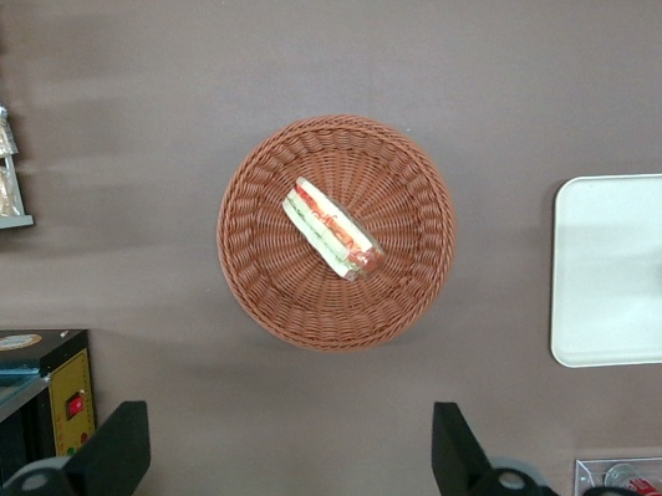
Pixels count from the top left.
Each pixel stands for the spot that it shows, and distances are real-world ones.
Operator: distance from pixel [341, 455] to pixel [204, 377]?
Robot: 218 millimetres.
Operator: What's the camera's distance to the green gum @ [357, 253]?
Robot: I don't see any green gum in this image.
